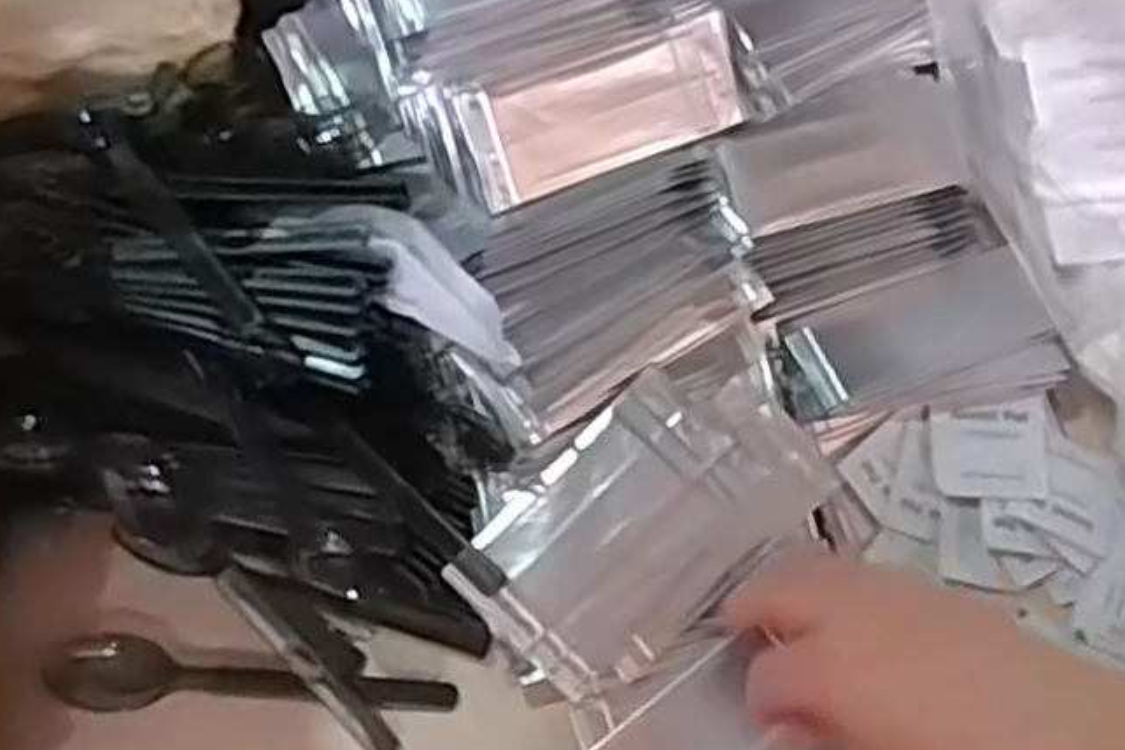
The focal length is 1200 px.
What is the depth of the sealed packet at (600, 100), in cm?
51.0
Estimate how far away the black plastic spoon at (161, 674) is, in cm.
50.9
